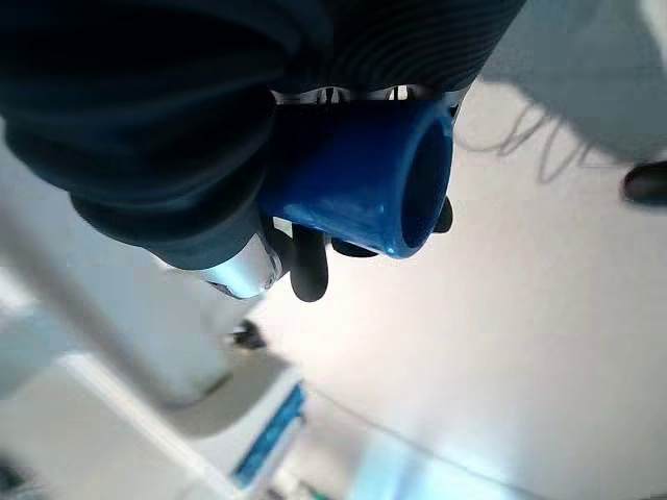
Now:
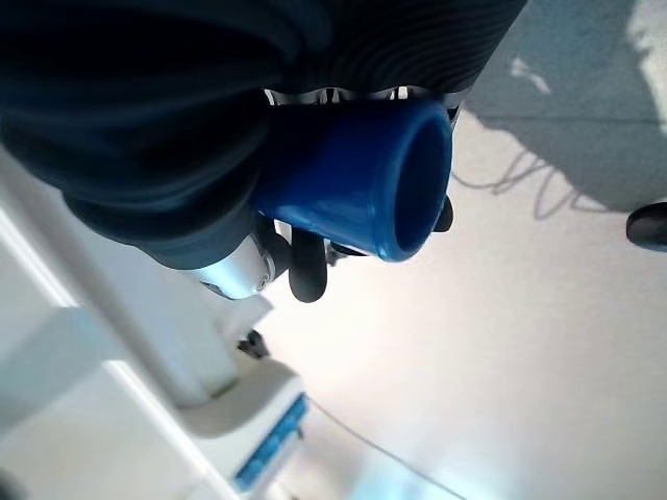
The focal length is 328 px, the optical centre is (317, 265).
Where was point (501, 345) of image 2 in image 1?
[501, 317]
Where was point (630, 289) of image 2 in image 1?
[632, 252]
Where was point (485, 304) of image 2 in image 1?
[483, 277]
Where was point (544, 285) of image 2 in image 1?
[544, 254]
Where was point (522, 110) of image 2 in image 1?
[519, 68]
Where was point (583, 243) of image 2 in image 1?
[584, 207]
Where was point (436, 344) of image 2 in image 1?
[435, 320]
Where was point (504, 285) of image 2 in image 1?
[503, 256]
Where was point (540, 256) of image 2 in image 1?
[540, 224]
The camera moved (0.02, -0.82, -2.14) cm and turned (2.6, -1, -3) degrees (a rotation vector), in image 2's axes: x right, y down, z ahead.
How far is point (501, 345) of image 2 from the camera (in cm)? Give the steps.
In image 1: (501, 317)
Lens distortion: small
With the camera's turn undone = (501, 317) rotated by (-2.6, 1, 3) degrees = (507, 343)
Parallax in x = 507 - 501 = 6 px, too small to triangulate
Depth ~ 69.9 cm
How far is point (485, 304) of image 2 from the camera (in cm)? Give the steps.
In image 1: (483, 277)
Lens distortion: small
With the camera's turn undone = (483, 277) rotated by (-2.6, 1, 3) degrees = (490, 301)
Parallax in x = 490 - 485 = 5 px, too small to triangulate
Depth ~ 66.2 cm
